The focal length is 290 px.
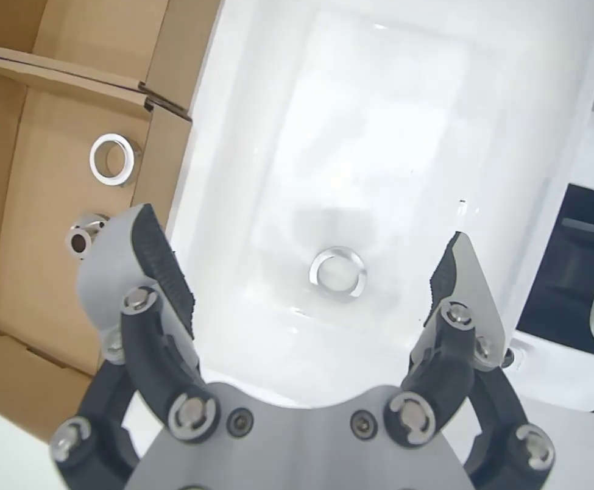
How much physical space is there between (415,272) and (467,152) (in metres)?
0.11

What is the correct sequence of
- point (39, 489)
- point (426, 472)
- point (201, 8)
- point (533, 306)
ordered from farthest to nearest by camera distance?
point (533, 306), point (39, 489), point (201, 8), point (426, 472)

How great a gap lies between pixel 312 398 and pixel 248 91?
295 millimetres

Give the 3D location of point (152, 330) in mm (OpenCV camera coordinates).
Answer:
(-38, 22, 78)

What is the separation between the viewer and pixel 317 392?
28.7 centimetres

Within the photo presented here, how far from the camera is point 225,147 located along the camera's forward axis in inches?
10.50

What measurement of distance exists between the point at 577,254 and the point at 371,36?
64.2cm

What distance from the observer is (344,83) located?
0.24m

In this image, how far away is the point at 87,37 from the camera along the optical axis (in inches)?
10.69

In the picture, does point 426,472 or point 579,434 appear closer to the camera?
point 426,472

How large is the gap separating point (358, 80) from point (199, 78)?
147 mm

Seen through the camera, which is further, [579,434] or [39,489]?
[579,434]

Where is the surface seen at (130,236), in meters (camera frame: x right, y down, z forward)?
(-0.054, -0.003, 0.094)

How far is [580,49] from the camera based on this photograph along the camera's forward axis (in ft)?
0.70

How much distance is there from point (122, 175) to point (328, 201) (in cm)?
19.6

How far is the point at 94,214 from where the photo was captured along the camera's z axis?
0.29 meters

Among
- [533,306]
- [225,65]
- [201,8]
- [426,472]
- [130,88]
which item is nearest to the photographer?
[426,472]

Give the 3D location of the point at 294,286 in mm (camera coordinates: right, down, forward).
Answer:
(-2, 38, 274)

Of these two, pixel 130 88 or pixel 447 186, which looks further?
pixel 447 186

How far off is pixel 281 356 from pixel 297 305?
0.05 metres

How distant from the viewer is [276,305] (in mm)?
279

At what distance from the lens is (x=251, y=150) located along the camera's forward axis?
0.864 feet

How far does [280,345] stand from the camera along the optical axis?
28.4cm
